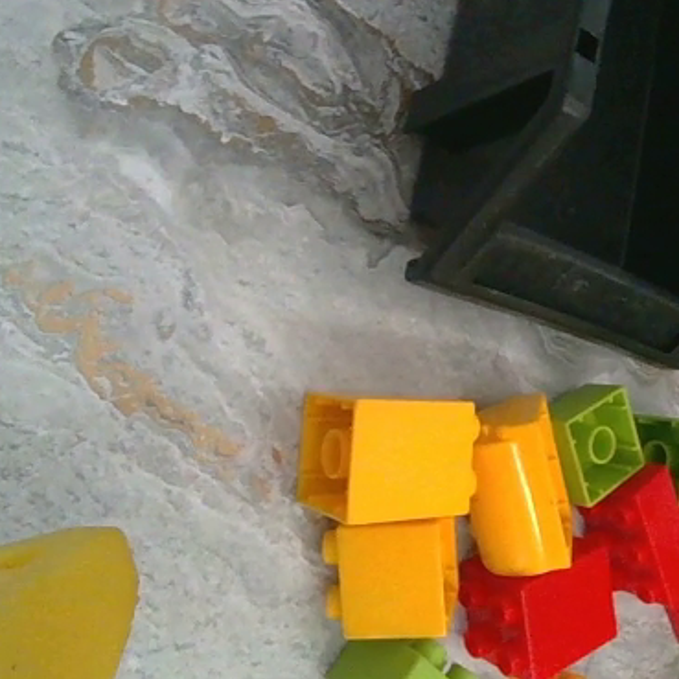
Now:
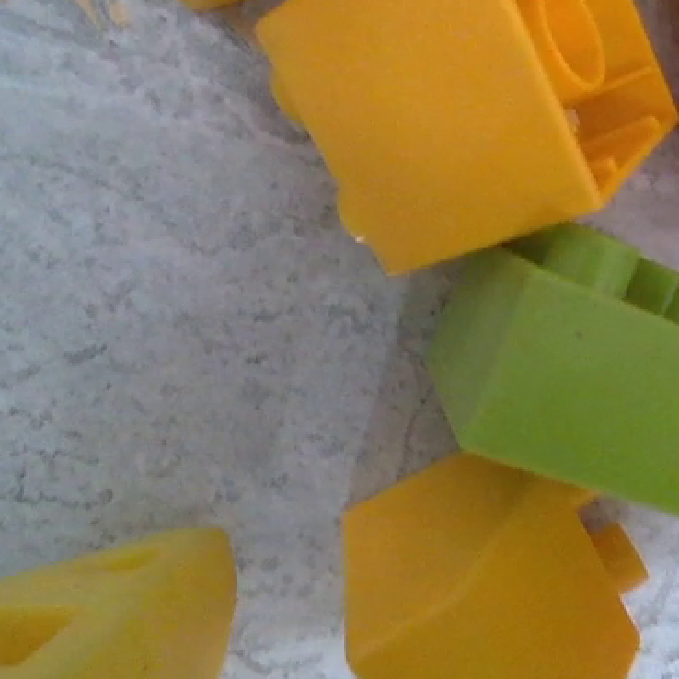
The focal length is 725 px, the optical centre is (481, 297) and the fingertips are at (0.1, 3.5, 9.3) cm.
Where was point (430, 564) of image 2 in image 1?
out of view
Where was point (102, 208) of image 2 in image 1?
[225, 576]
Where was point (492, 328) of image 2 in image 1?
[395, 674]
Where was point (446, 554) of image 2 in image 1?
out of view
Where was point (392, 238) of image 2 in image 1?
[360, 627]
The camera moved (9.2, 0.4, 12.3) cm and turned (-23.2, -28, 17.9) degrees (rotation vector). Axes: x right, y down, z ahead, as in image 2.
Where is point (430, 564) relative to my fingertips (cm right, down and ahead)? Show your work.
Match in image 1: out of view, so can't triangulate
Depth: about 8.1 cm
Right of the camera = (x - centre x) * depth / focal length = (430 - 481) * 8.1 / 725 = -0.6 cm
Down from the camera = (y - centre y) * depth / focal length = (564 - 297) * 8.1 / 725 = 3.0 cm
Offset = (right, down, depth) - fingertips = (-0.6, 3.0, 8.1) - (0.1, 3.5, 9.3) = (-0.7, -0.5, -1.2) cm
Is that point where the fingertips would close? maybe
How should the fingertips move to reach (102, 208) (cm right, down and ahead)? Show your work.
Match in image 1: (225, 576)
Lens distortion: small
With the camera's turn undone = (225, 576) rotated by (23.2, 28, -17.9) degrees = (638, 270)
Shift in x = 638 - 102 = 536 px
Pixels from centre = 638 - 481 = 157 px
Depth = (focal length * move right - pixels from centre * move ahead) / shift = (725 * 9.2 - 157 * 12.3) / 536 = (6670 - 1931.1) / 536 = 4738.9 / 536 = 8.8 cm
Right of the camera = (x - centre x) * depth / focal length = (102 - 481) * 8.8 / 725 = -4.6 cm
Down from the camera = (y - centre y) * depth / focal length = (208 - 297) * 8.8 / 725 = -1.1 cm
Offset = (right, down, depth) - fingertips = (-4.6, -1.1, 8.8) - (0.1, 3.5, 9.3) = (-4.7, -4.6, -0.5) cm
Is that point where the fingertips would close? no
